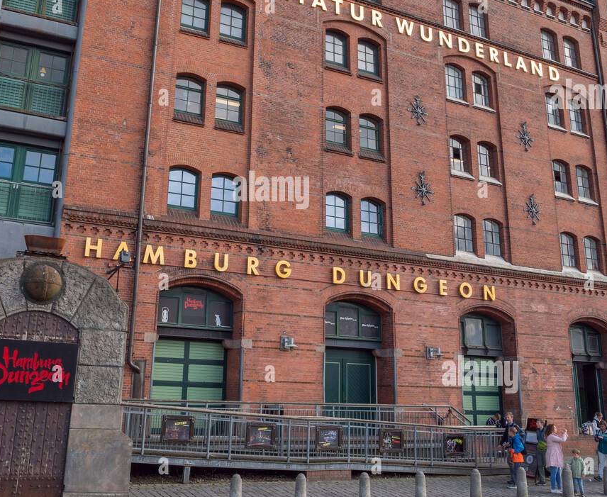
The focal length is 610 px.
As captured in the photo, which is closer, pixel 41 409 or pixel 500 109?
pixel 41 409

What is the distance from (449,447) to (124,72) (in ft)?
46.2

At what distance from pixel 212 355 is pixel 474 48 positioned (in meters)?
16.5

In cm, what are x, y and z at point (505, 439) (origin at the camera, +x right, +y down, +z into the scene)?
(530, 500, 1665)

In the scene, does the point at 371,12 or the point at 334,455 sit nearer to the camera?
the point at 334,455

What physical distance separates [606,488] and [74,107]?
16681 millimetres

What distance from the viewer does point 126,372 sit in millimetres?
15888

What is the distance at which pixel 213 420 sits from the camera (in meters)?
14.2

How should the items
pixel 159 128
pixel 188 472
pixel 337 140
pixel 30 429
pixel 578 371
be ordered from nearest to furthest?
pixel 30 429, pixel 188 472, pixel 159 128, pixel 337 140, pixel 578 371

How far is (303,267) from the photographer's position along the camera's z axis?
1916 cm

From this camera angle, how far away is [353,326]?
2017 centimetres

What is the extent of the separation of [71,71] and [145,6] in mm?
3193

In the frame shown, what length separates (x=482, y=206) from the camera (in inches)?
933

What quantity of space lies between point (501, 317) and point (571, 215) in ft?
21.0

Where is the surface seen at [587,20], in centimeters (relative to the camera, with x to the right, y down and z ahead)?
(1338, -1077, 2930)

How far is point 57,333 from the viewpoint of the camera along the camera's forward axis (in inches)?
392

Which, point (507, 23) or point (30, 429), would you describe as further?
point (507, 23)

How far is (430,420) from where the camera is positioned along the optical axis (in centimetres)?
1974

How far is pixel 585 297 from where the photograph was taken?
82.2 ft

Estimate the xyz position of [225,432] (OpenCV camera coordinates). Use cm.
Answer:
(-183, 429, 1445)

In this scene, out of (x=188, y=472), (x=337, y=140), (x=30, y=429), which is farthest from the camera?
(x=337, y=140)

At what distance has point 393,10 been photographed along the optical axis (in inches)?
923

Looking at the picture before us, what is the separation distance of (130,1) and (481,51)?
14.5m
